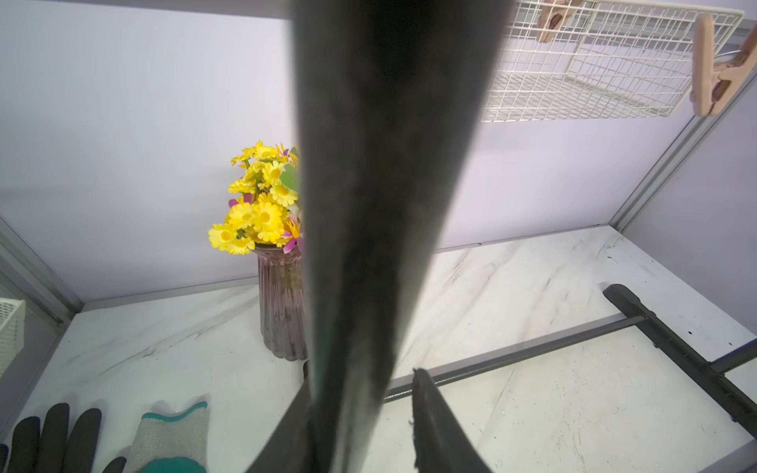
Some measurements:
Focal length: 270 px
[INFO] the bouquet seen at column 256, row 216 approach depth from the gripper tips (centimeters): 11.8
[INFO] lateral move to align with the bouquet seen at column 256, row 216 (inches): left: 3.4
